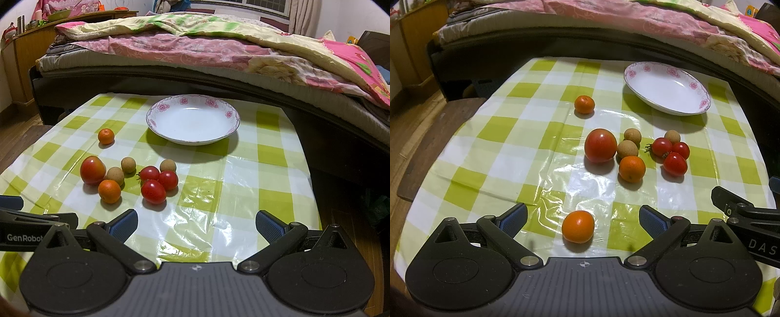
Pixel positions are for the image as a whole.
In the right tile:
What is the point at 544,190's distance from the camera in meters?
0.213

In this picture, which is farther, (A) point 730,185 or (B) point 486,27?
(B) point 486,27

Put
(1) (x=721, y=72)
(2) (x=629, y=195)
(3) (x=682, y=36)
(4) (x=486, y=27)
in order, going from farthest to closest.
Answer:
(4) (x=486, y=27) > (1) (x=721, y=72) > (3) (x=682, y=36) > (2) (x=629, y=195)

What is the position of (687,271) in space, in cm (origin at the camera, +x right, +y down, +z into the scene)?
(3.6, 3.7, 4.8)

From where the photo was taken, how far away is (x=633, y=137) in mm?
243

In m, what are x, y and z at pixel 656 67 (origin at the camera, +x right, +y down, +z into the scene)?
(0.161, -0.222, 0.349)

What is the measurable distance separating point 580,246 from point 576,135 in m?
0.155

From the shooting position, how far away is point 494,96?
32.1 centimetres

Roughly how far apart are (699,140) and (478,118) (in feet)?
1.276

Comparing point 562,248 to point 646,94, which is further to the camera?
point 646,94

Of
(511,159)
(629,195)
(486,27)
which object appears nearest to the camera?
(629,195)

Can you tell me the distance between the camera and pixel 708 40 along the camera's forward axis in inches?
10.39

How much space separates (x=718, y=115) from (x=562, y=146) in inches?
13.04

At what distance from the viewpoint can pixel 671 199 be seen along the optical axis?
0.687 ft

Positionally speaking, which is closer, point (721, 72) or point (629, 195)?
point (629, 195)

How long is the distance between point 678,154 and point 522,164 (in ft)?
0.677

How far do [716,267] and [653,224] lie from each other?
0.218 ft

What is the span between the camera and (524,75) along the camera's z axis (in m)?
0.365

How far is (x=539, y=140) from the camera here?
25.5 centimetres

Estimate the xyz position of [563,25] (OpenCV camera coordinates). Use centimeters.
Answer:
(-5.3, -35.3, 36.0)

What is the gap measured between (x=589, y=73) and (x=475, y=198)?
1.087 ft

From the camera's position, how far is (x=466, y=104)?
0.348 m

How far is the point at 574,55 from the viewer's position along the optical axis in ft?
1.361
